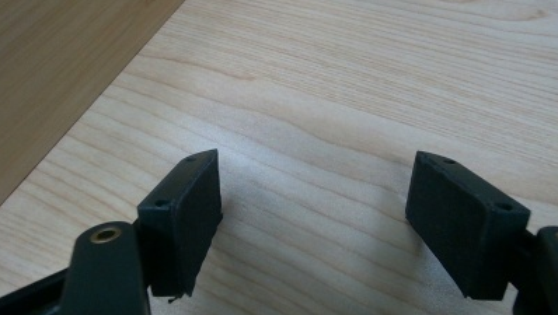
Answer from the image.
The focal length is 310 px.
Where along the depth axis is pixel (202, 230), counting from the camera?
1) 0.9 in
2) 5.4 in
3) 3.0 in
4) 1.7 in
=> 3
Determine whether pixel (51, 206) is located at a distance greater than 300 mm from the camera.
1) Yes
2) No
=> 2
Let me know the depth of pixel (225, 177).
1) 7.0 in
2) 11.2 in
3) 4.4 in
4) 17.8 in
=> 3
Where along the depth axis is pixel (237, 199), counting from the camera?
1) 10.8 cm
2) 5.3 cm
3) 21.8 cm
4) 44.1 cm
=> 1
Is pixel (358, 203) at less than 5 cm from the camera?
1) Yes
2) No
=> 2
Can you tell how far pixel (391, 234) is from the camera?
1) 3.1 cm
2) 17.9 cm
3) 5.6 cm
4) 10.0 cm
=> 4
